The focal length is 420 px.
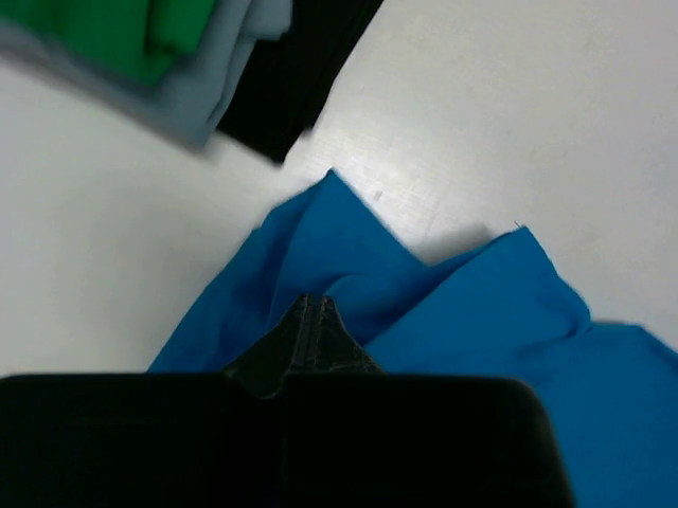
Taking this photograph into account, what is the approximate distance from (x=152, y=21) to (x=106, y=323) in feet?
0.548

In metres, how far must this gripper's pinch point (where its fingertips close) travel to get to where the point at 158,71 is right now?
0.109

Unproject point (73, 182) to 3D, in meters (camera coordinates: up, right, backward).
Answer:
(0.042, -0.144, -0.230)

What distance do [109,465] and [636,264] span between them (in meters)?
0.311

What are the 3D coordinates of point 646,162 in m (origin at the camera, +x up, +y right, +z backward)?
(0.059, 0.195, -0.254)

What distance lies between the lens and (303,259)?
0.228 meters

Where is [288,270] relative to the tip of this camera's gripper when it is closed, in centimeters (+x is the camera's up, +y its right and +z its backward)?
(1.0, -1.8, -7.6)

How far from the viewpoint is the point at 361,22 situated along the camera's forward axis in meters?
0.228

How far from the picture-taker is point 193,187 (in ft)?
0.774

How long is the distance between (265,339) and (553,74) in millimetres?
243

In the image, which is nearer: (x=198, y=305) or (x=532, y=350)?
(x=198, y=305)

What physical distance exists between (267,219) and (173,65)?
0.087 metres

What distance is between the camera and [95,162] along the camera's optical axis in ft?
0.755

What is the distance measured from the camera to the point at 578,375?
0.851 feet

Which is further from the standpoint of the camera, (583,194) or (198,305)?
(583,194)

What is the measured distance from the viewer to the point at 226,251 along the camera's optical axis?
0.241 metres

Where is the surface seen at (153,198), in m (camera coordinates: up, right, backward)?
(0.034, -0.101, -0.235)

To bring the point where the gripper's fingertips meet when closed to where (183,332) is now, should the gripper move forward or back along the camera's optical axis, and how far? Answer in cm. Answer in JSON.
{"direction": "forward", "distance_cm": 7.3}

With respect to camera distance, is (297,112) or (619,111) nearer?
(297,112)

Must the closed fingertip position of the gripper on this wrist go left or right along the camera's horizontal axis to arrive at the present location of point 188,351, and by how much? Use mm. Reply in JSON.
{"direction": "left", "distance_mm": 71}

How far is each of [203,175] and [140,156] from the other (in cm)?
3.6

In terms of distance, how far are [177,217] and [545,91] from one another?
0.749ft

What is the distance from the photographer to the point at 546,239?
0.834 ft

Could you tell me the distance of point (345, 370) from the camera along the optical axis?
3.16 inches

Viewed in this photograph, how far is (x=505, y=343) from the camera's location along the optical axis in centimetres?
25.2
